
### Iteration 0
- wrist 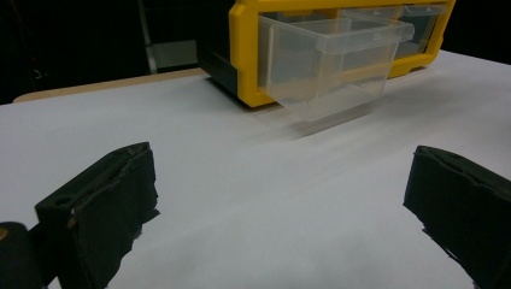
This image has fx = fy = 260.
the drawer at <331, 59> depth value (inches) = 8.8
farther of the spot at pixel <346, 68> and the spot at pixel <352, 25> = spot at pixel <352, 25>
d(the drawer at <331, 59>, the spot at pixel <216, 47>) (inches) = 6.2

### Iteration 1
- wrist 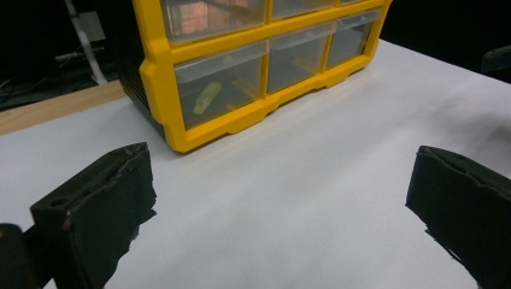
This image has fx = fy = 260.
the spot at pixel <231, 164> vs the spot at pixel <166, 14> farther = spot at pixel <231, 164>
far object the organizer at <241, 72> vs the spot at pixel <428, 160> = organizer at <241, 72>
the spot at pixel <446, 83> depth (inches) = 17.7
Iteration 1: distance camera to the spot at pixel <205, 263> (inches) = 8.3
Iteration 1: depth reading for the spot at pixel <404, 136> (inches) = 13.4
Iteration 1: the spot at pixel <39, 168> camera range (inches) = 10.9
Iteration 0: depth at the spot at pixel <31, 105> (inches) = 12.7
